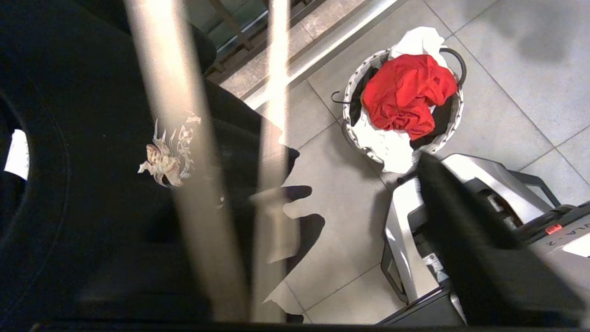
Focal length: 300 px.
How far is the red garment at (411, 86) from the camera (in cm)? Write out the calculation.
Actual span ≈ 23.6 cm
Opposite edges: (386, 129), (430, 56)
Apparent span = √((430 − 386)² + (129 − 56)²) = 85 px
Depth = focal length × actual span ÷ apparent span = 300 × 23.6 ÷ 85 = 83.3 cm
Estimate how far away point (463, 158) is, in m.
0.975
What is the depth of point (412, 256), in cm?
101.3
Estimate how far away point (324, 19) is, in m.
1.060
